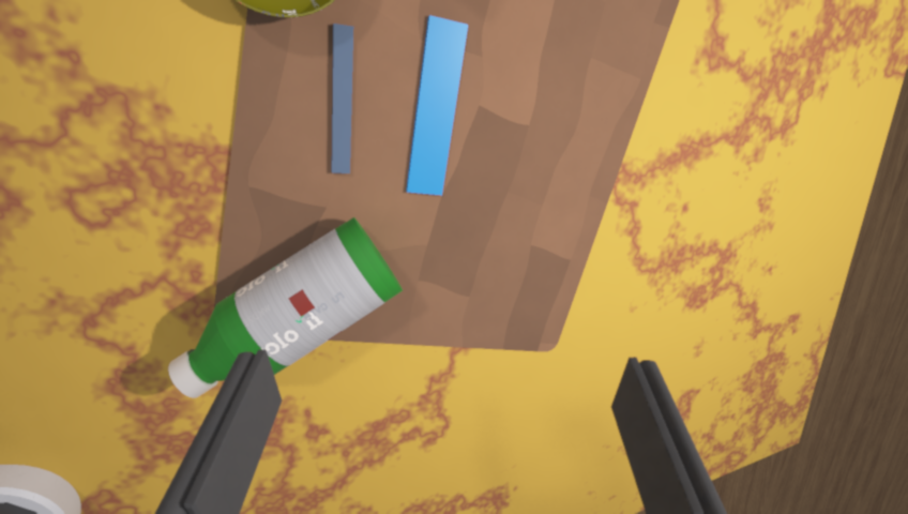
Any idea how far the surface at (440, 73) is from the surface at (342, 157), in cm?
9
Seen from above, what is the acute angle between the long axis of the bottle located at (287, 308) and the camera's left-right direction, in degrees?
28
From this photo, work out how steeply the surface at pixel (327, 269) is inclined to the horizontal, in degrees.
41
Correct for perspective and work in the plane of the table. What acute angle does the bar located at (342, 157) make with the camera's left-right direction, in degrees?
84
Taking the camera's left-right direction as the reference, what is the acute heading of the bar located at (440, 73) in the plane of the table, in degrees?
80
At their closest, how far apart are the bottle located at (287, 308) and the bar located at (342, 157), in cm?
3
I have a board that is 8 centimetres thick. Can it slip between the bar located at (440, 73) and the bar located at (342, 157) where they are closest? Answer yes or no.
No
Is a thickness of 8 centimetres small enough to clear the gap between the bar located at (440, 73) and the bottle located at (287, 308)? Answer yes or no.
No
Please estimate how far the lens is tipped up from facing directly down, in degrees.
29
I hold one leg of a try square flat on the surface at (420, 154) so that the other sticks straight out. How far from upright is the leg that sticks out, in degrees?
0
